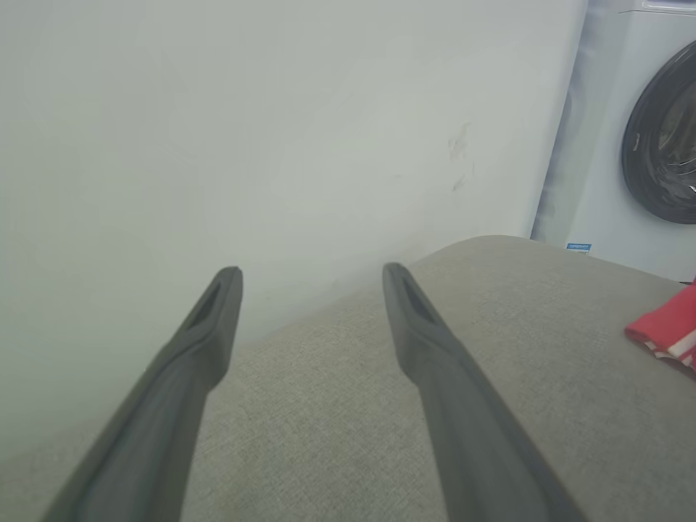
From the viewpoint of this photo, the pale wall at (156, 144) is 340 millimetres away.
Going straight from the point at (384, 195) to the pale wall at (156, 144) covers 362 millimetres.
Comparing the point at (586, 399) and the point at (603, 338), the smaller distance from the camera belongs to the point at (586, 399).
Between the point at (384, 195) and the point at (3, 76), the more distant from the lens is the point at (384, 195).
The depth of the point at (71, 325) is 337 millimetres.
Comparing the point at (515, 317) and the point at (339, 406), the more distant object is the point at (515, 317).
